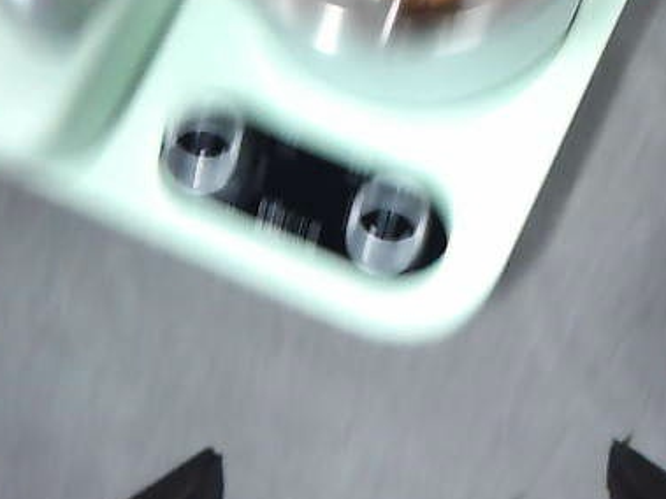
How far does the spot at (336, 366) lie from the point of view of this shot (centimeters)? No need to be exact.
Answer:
39
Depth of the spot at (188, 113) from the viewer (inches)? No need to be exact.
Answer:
14
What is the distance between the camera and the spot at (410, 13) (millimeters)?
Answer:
281
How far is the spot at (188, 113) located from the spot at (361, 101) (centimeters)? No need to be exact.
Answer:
7
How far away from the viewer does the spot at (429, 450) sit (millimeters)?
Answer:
379
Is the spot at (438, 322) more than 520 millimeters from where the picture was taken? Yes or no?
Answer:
no
